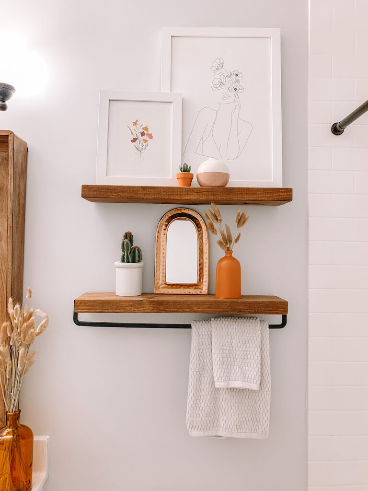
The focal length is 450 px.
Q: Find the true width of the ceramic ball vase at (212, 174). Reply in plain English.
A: The estimated width of the ceramic ball vase at (212, 174) is 9 cm.
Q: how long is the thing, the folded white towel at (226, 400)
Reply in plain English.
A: The span of the folded white towel at (226, 400) along its longest direction is 36 cm.
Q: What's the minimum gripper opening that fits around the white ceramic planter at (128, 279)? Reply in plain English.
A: A grasp on the white ceramic planter at (128, 279) requires a jaw opening of about 7 cm.
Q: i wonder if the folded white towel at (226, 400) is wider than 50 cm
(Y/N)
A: N
